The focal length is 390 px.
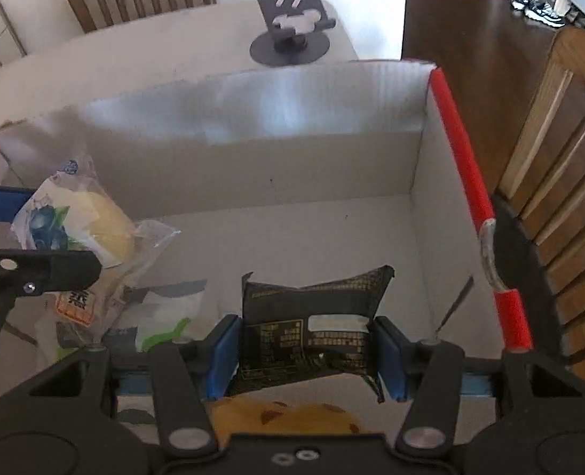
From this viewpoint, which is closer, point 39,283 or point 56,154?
point 39,283

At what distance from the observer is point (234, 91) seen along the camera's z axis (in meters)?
0.191

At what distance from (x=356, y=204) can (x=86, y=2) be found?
3.650ft

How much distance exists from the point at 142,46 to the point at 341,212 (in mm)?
337

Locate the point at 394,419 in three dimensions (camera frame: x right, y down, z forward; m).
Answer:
(0.053, 0.097, 0.191)

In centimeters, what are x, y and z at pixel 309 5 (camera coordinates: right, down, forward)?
(1.4, -21.2, 32.0)

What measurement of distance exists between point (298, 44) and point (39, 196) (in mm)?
298

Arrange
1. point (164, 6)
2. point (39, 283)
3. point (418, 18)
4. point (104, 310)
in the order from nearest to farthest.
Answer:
point (39, 283), point (104, 310), point (164, 6), point (418, 18)

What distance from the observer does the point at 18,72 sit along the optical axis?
0.448 meters

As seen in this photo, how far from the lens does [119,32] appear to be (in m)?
0.447

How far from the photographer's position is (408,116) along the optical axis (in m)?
0.203

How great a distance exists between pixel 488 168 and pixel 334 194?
1.108 m

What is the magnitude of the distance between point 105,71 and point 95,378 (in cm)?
43.1

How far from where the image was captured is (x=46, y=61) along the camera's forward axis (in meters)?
0.445

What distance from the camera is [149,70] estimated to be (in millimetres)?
383

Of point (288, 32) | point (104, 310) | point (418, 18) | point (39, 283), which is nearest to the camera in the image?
point (39, 283)

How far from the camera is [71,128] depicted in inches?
7.92

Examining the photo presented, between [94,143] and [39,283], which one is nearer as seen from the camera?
[39,283]

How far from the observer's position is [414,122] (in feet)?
0.675

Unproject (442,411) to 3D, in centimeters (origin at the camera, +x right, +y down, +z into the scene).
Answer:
(2.7, 3.1, 6.3)

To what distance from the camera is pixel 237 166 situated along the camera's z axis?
0.775ft

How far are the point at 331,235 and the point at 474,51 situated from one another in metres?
1.679

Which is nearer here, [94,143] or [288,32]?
[94,143]
